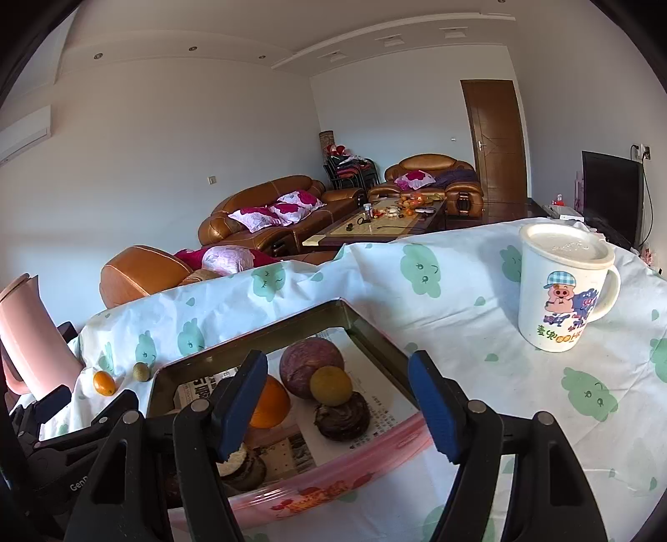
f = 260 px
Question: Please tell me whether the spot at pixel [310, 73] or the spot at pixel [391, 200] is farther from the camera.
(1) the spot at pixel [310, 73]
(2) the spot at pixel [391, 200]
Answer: (1)

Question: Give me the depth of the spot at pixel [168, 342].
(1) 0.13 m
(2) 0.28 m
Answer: (2)

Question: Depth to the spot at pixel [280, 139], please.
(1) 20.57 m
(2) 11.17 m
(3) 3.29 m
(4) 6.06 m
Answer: (3)

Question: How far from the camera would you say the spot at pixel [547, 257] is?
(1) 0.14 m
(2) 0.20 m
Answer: (1)

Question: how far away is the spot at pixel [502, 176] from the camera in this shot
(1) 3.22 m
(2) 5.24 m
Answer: (1)

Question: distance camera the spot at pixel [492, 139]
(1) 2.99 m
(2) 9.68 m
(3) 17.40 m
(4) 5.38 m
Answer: (1)

